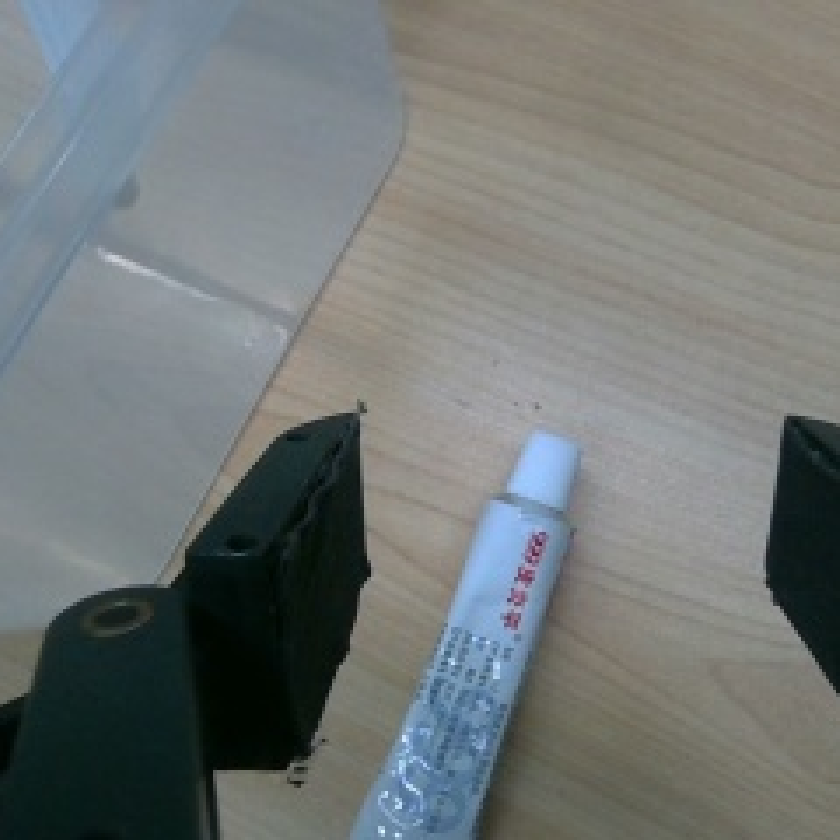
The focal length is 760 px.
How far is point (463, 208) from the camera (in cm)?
20.9
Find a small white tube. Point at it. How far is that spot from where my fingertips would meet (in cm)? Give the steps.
Where the fingertips would meet: pixel (562, 478), depth: about 11.2 cm
Small white tube: pixel (425, 803), depth: about 15.7 cm
Forward = object depth - fingertip depth = 15.7 - 11.2 = 4.5 cm
Right of the fingertips: about -2.5 cm
Down from the fingertips: about 7.1 cm
Straight-line distance = sqrt(forward^2 + right^2 + down^2) = sqrt(4.5^2 + (-2.5)^2 + 7.1^2) = 8.8 cm
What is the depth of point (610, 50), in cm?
21.8
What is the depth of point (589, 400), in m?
0.195
